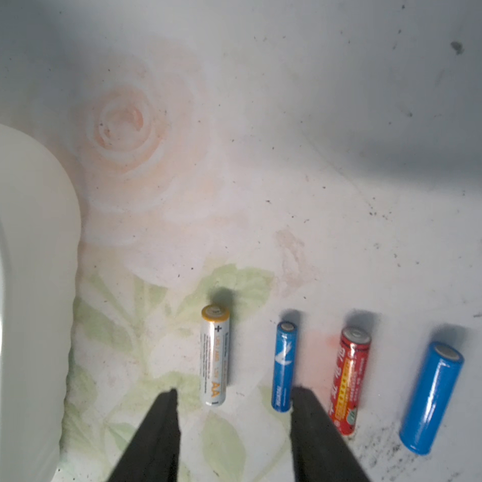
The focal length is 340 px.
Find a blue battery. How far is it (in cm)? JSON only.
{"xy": [443, 361], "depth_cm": 15.0}
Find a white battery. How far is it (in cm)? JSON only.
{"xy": [216, 321], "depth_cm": 16.8}
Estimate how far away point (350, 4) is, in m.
0.137
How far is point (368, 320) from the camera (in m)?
0.165
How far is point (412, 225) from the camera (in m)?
0.151
